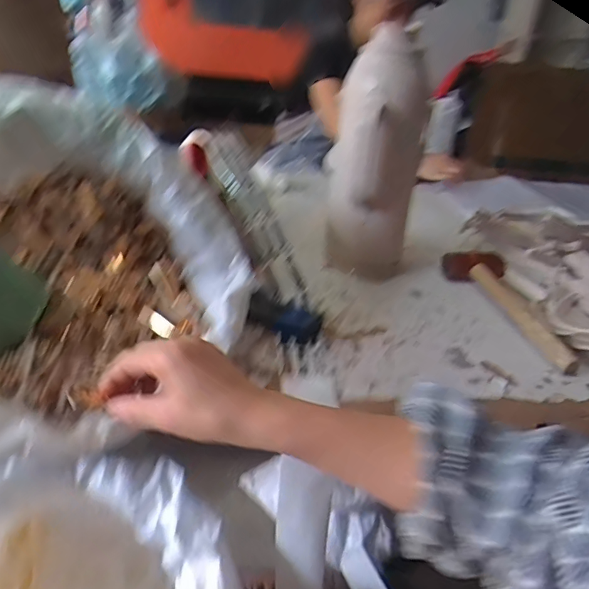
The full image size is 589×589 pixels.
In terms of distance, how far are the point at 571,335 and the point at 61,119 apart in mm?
659

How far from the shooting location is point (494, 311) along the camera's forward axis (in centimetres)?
74.7

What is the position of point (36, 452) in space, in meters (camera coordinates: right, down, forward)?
(-0.193, 0.118, 0.357)

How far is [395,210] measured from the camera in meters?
0.82

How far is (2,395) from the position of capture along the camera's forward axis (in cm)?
37.4

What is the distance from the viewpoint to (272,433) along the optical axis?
1.026 ft

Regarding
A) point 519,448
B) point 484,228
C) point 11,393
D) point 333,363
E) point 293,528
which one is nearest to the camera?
point 519,448

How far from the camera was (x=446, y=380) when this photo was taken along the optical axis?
21.69 inches

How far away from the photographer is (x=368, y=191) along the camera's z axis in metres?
0.72

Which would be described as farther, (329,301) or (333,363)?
(329,301)

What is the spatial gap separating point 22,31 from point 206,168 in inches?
60.35

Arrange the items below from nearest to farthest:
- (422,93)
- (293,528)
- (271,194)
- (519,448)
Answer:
(519,448) → (293,528) → (422,93) → (271,194)

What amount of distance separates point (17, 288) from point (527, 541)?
0.47m

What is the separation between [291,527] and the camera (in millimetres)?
492

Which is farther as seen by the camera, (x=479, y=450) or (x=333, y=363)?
(x=333, y=363)

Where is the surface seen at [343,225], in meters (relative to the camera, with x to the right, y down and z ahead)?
(0.080, -0.114, 0.786)

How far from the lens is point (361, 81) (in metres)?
0.68

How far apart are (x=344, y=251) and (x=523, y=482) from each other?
578 millimetres

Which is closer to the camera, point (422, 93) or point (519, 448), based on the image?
point (519, 448)

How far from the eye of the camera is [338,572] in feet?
3.25

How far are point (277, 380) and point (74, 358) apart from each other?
21.1cm

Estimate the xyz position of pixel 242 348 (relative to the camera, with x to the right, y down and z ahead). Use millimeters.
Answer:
(-62, 63, 563)

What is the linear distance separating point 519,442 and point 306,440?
0.14 meters
